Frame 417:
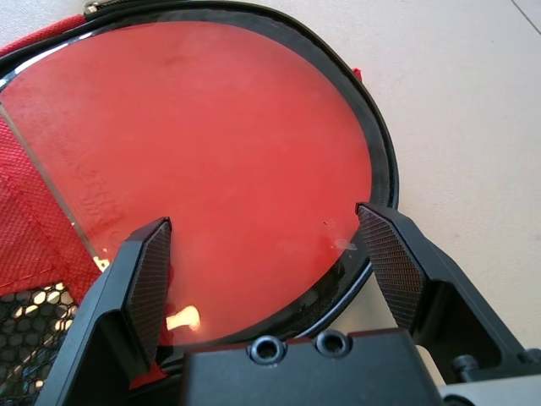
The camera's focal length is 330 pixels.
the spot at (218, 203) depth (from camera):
129 mm
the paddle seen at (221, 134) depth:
139 mm
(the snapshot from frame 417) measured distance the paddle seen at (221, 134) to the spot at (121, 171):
42 mm
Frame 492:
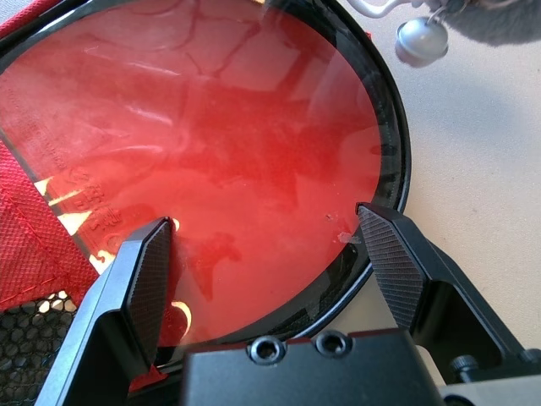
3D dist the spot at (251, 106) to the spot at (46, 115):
86 mm
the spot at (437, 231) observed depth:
158 mm
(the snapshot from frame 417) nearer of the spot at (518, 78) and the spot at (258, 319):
The spot at (258, 319)
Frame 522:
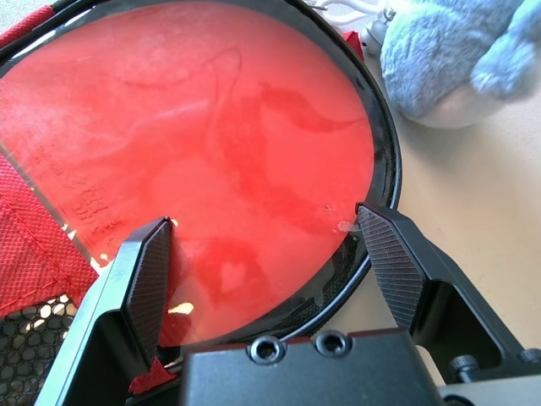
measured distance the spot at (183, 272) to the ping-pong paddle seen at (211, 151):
50 mm
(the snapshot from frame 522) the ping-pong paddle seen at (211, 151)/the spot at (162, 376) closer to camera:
The spot at (162, 376)
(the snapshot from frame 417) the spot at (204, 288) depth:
117 mm
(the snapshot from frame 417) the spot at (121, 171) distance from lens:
124 mm
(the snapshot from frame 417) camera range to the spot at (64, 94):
129 mm
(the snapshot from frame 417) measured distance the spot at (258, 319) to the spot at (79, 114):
103 mm
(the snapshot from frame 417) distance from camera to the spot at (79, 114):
128 mm
